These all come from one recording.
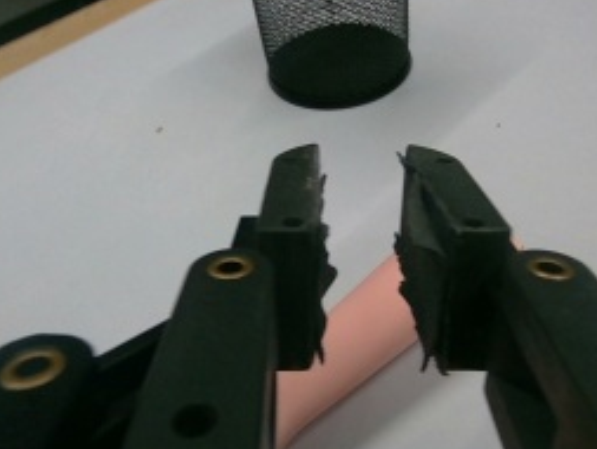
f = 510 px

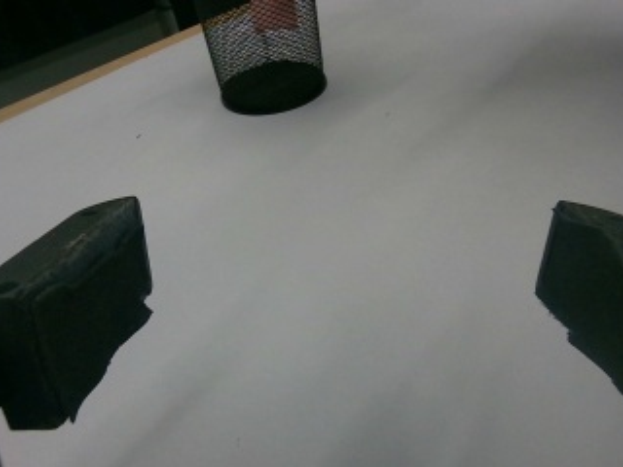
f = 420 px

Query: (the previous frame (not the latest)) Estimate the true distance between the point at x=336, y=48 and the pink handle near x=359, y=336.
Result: approx. 6.4 in
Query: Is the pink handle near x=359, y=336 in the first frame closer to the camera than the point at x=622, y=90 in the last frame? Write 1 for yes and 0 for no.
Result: 1
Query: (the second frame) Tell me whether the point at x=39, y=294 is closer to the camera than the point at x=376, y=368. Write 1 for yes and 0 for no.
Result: 1
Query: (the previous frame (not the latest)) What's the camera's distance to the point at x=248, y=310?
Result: approx. 2.7 in
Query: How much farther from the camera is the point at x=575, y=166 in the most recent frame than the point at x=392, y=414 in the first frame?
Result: 2.2 in
